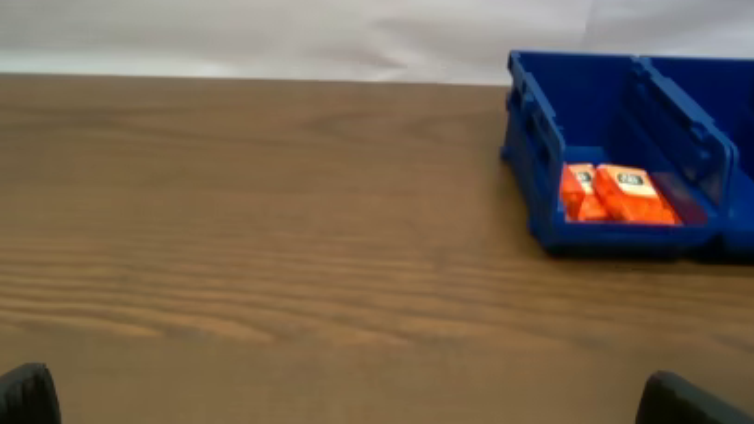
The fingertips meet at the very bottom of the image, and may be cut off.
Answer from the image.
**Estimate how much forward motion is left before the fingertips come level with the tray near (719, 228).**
24.3 centimeters

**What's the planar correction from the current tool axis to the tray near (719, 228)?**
20.9 centimeters to the right, 10.4 centimeters down

